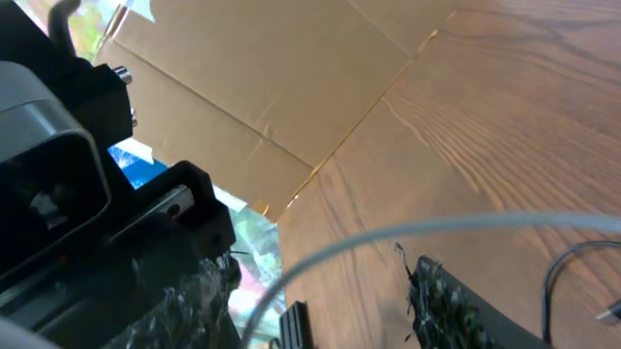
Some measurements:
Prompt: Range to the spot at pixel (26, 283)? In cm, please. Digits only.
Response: 10.4

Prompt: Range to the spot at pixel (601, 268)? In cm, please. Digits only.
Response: 32.4

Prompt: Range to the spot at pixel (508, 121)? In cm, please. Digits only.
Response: 50.0

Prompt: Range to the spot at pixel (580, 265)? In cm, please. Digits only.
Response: 33.9

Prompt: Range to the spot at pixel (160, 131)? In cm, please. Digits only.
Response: 85.7

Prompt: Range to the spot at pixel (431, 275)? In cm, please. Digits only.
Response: 8.4

